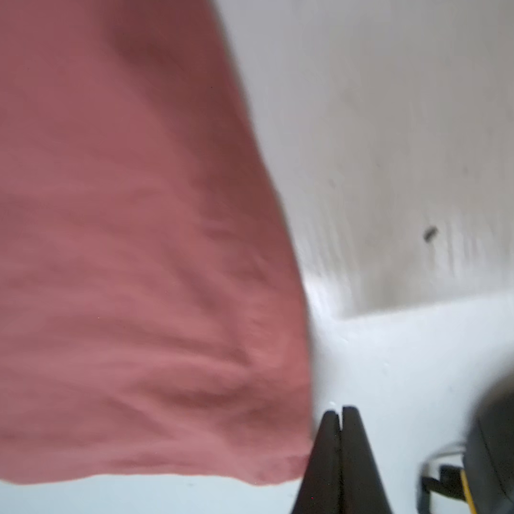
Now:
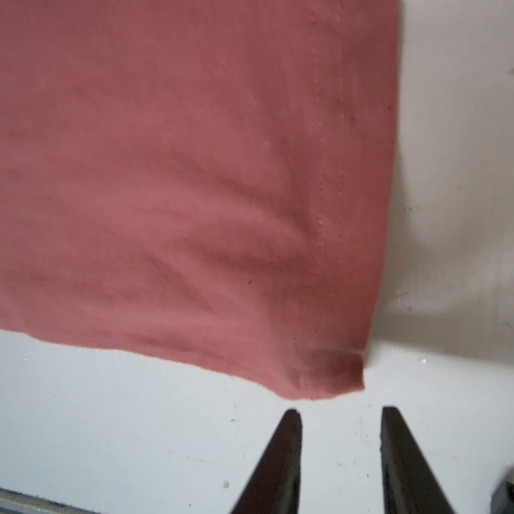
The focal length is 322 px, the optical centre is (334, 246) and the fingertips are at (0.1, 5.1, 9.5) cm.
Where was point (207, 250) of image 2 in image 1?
[163, 391]
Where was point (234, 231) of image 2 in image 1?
[184, 372]
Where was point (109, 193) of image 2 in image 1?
[63, 358]
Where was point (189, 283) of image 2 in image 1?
[152, 419]
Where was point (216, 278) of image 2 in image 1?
[176, 416]
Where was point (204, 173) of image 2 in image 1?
[147, 334]
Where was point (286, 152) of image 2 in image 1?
[215, 311]
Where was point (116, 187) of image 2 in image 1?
[68, 352]
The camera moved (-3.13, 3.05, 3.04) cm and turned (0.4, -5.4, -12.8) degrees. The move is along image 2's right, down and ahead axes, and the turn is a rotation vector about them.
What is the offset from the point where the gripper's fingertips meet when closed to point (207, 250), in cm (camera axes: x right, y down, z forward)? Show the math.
Match in image 1: (163, 391)
Lens distortion: small, but non-square pixels can throw off triangulation
Estimated depth ≈ 10.4 cm
Right of the camera = (x − centre x) × depth / focal length = (207 − 334) × 10.4 / 322 = -4.1 cm
Down from the camera = (y − centre y) × depth / focal length = (250 − 246) × 10.4 / 322 = 0.1 cm
Offset = (right, down, depth) − fingertips = (-4.1, 0.1, 10.4) − (0.1, 5.1, 9.5) = (-4.2, -5.0, 0.9) cm
Is that point where the fingertips would close? no
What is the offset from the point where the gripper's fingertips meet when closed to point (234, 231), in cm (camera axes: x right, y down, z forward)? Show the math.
Match in image 1: (184, 372)
Lens distortion: small, but non-square pixels can throw off triangulation
Estimated depth ≈ 10.0 cm
Right of the camera = (x − centre x) × depth / focal length = (234 − 334) × 10.0 / 322 = -3.1 cm
Down from the camera = (y − centre y) × depth / focal length = (231 − 246) × 10.0 / 322 = -0.5 cm
Offset = (right, down, depth) − fingertips = (-3.1, -0.5, 10.0) − (0.1, 5.1, 9.5) = (-3.2, -5.6, 0.5) cm
Is that point where the fingertips would close? no
